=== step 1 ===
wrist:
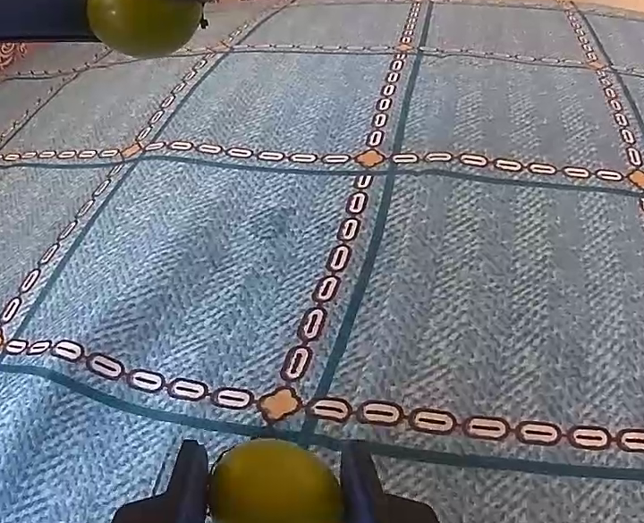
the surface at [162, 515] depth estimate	8.5 cm
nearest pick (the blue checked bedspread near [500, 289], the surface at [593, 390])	The surface at [593, 390]
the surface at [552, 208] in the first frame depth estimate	21.5 cm
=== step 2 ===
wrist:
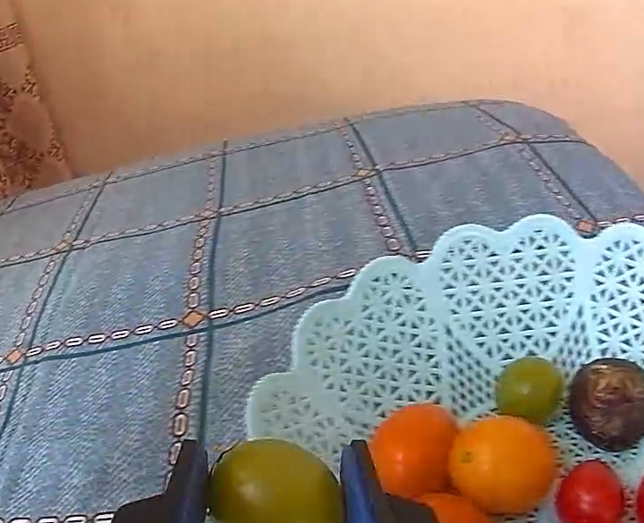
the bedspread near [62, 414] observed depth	27.5 cm
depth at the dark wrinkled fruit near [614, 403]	18.8 cm
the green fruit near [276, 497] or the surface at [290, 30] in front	The green fruit near [276, 497]
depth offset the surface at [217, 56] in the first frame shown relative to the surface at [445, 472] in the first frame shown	21.6 cm
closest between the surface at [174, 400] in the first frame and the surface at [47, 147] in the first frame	The surface at [174, 400] in the first frame
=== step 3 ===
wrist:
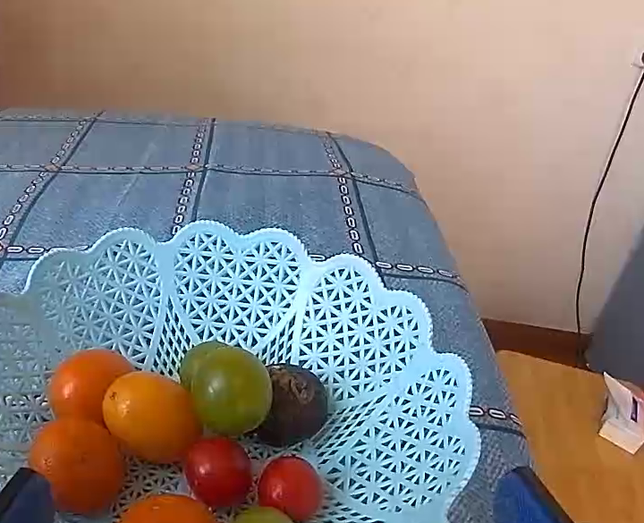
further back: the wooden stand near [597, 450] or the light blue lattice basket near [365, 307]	The wooden stand
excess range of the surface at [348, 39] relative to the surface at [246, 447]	87.7 cm
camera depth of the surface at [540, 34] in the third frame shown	109.6 cm
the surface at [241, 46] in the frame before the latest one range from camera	107.3 cm
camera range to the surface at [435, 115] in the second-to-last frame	51.6 cm
